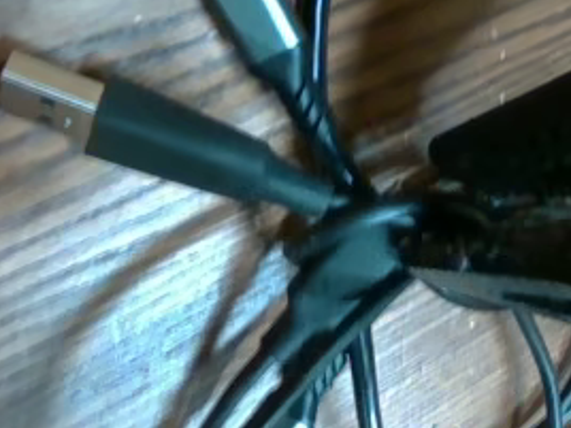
- Out of the surface at (491, 156) and the surface at (156, 424), which one is the farther away?
- The surface at (156, 424) is the farther one.
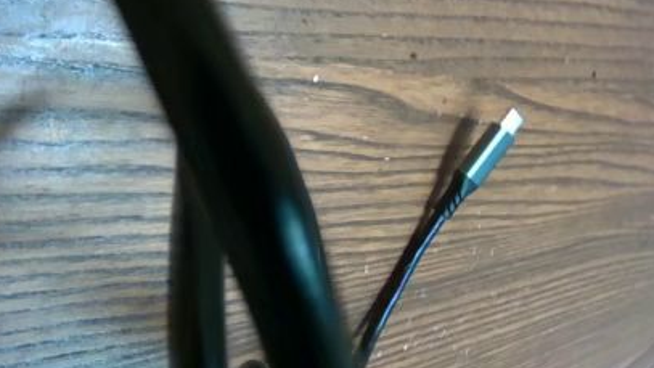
- Out of the surface at (341, 124) and the surface at (103, 241), which one is the farther away?
- The surface at (341, 124) is the farther one.
